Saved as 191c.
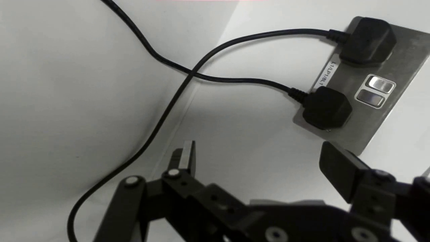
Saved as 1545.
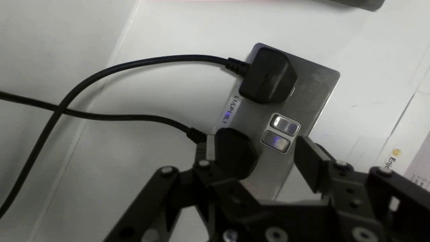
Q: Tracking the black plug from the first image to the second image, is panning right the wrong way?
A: yes
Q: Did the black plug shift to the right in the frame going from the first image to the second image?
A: no
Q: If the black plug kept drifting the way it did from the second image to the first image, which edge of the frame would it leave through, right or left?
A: right
